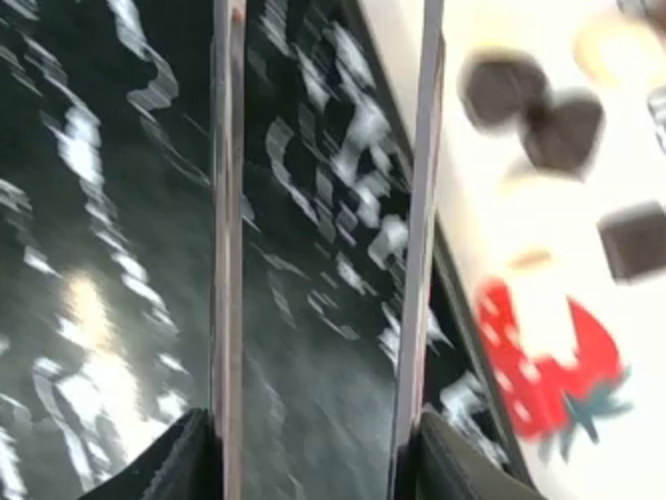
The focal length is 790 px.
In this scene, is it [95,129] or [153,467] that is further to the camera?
[95,129]

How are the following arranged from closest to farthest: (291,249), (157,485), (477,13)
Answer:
(157,485)
(477,13)
(291,249)

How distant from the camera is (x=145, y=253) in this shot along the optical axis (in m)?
0.337

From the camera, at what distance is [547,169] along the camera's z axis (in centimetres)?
31.8

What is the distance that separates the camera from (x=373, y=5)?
30.7 centimetres

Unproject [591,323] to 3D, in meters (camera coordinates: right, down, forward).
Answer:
(0.108, 0.031, 0.330)

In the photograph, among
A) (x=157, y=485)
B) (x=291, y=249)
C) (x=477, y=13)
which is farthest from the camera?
(x=291, y=249)

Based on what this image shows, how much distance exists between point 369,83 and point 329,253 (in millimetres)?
71

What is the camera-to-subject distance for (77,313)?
0.342 m

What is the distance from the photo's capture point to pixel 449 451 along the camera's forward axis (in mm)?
116

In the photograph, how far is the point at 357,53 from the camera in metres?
0.321

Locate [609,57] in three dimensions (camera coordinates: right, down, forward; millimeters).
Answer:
(107, -74, 313)

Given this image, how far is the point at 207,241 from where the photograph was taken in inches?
13.18

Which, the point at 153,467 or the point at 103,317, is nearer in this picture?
the point at 153,467

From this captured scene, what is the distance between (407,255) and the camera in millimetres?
330

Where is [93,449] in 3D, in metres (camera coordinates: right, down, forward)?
(-0.110, 0.091, 0.351)

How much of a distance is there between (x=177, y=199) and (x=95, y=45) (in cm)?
7.0

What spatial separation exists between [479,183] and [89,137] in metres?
0.162

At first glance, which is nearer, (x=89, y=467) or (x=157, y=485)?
(x=157, y=485)

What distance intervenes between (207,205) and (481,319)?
0.406 ft

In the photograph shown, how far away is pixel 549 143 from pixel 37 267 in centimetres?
22.1

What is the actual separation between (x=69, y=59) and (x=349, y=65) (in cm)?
11.4

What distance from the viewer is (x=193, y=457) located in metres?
0.119
